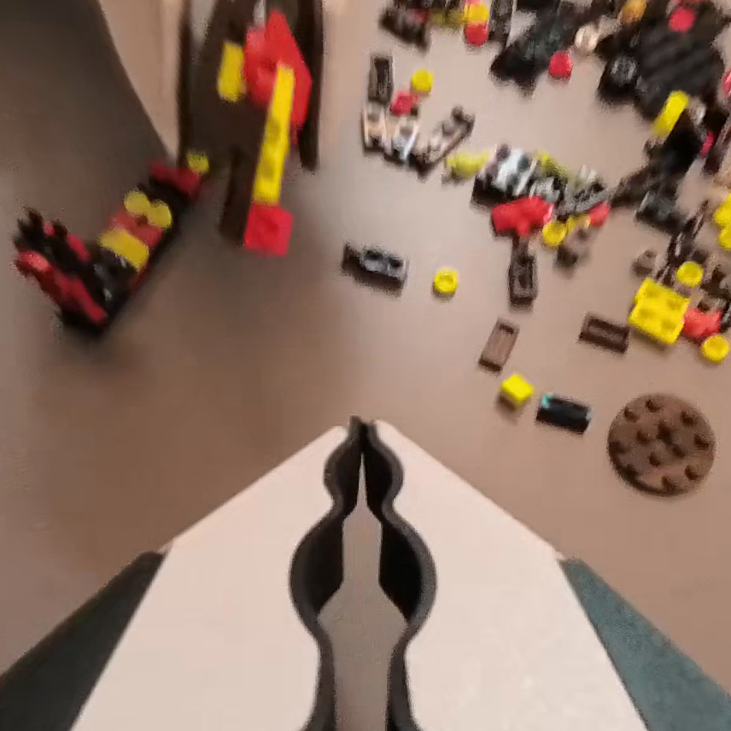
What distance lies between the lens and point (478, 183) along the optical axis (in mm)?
251

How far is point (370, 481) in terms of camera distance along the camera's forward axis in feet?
0.42

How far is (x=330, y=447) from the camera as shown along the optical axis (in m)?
0.12

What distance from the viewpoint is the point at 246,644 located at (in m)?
0.08

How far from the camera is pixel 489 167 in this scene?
0.25m

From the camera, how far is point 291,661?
7.4 cm

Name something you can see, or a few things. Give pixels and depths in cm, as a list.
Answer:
- assembly [268,110]: 13.8 cm
- black round plate [662,444]: 21.1 cm
- small yellow tile [517,391]: 21.4 cm

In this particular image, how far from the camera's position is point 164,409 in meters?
0.21
